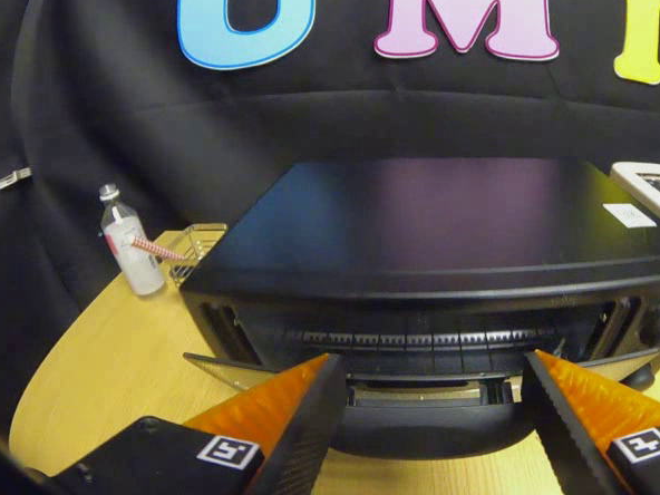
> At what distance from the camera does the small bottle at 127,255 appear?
45.3 cm
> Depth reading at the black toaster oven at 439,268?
18.5 cm
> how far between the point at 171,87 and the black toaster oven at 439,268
72.1 cm
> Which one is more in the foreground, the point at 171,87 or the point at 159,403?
the point at 159,403
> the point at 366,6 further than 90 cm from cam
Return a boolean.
false
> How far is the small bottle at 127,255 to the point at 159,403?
22.9 cm
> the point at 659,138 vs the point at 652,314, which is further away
the point at 659,138
